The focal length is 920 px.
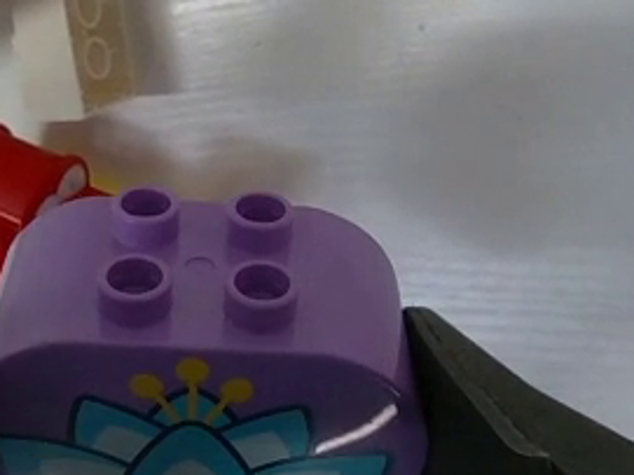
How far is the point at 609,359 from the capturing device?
271 mm

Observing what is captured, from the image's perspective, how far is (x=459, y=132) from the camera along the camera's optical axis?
0.859 ft

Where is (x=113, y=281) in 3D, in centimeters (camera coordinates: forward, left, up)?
(11.7, 2.6, -0.6)

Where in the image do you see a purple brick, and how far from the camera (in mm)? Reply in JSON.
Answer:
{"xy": [185, 356], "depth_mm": 111}

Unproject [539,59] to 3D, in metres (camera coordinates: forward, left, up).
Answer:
(0.248, -0.058, 0.047)

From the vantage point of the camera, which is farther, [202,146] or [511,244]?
[202,146]

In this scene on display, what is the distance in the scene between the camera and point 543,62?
248 millimetres

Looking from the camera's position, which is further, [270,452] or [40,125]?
[40,125]

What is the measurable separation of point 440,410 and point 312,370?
1.7cm

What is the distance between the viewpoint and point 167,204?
0.129 m

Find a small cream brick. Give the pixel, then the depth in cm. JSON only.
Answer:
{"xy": [92, 29], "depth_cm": 26.9}

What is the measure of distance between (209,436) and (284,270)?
23 mm

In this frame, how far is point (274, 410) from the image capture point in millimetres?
116

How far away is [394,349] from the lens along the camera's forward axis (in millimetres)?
120

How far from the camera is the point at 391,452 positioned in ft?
0.401

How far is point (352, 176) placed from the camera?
277 millimetres

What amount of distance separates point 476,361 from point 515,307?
0.529ft

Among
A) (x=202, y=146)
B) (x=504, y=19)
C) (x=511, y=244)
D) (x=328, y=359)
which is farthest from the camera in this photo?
(x=202, y=146)

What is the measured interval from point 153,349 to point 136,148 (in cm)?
19.8
